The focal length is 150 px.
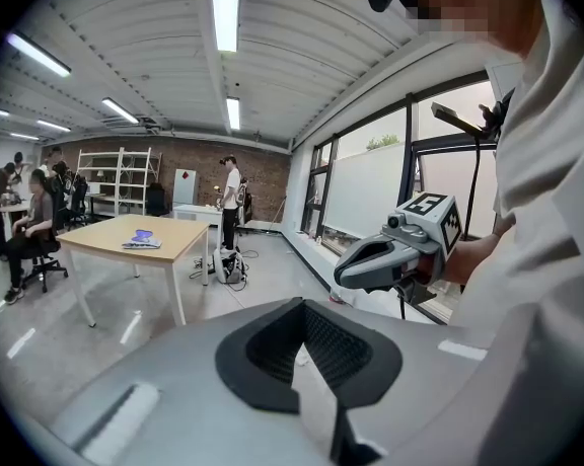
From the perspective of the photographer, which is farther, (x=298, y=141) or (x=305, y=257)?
(x=298, y=141)

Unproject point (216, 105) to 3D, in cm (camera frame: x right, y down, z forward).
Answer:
(-171.3, -277.9, 257.1)

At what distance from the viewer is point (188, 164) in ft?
12.77

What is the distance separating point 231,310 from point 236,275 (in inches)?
20.41

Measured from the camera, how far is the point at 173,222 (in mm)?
1370

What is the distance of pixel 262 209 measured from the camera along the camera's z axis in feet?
16.16

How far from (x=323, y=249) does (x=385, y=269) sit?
2.62 meters

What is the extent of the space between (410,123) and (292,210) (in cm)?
330.7

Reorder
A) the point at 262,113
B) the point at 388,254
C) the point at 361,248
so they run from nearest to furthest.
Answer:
the point at 388,254 < the point at 361,248 < the point at 262,113

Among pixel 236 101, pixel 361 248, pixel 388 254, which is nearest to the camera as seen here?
pixel 388 254

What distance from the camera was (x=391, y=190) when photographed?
1.59 meters

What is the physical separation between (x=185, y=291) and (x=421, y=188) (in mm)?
2874

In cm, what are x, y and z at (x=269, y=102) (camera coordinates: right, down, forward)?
(-48.4, -256.4, 242.7)

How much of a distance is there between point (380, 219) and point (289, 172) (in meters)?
3.81

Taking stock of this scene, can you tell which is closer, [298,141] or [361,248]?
[361,248]

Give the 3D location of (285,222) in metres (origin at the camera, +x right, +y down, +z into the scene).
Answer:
(-0.208, -0.331, 4.735)

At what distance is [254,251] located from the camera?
327.8 cm

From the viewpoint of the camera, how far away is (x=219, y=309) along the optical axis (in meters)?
1.43

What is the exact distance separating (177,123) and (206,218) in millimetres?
3074

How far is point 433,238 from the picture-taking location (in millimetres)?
143

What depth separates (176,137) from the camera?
11.172 feet

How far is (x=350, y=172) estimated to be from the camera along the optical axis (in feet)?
7.82

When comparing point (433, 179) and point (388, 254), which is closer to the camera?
point (388, 254)
